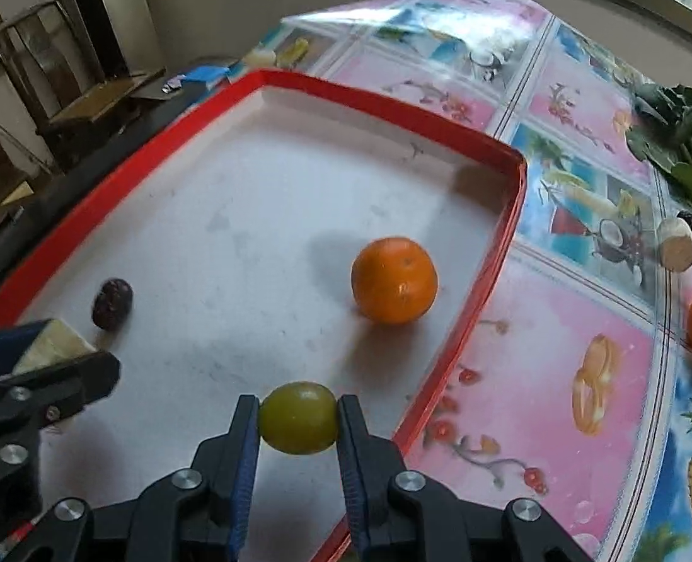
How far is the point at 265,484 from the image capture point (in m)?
0.12

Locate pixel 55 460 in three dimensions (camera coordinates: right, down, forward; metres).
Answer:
(-0.124, 0.077, 0.119)

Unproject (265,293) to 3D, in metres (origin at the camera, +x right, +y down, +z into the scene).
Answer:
(-0.036, 0.006, 0.170)

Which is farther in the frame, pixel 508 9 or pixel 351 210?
pixel 508 9

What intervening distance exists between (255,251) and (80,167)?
8.62 inches

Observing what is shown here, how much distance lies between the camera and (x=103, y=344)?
153mm

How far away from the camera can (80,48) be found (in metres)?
1.11

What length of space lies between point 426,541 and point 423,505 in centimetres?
1.0

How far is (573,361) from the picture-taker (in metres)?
0.15

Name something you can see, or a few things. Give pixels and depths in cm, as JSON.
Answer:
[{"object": "dark red date", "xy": [111, 303], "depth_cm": 14.9}, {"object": "pale cut sugarcane chunk", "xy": [54, 343], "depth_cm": 11.1}, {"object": "green round fruit", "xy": [299, 418], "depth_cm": 10.2}]

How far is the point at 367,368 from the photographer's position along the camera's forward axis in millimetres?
150

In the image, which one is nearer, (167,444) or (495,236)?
(167,444)

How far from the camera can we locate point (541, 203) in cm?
21.4

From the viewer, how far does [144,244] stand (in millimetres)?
188

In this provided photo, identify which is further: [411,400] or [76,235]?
[76,235]

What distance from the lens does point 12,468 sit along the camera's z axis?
0.174 ft

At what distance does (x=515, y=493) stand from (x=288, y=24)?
14.71 inches

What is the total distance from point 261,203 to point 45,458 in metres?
0.17
